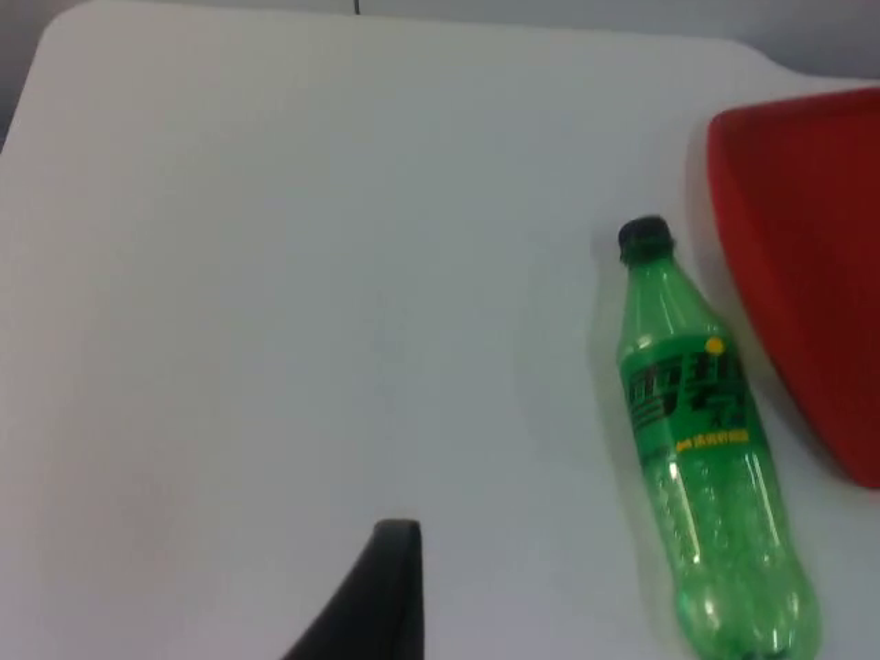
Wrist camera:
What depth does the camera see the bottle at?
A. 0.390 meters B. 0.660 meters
A. 0.390 meters
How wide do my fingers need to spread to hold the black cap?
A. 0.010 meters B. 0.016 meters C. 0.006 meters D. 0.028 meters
D. 0.028 meters
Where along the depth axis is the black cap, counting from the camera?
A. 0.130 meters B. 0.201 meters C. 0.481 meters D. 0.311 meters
C. 0.481 meters
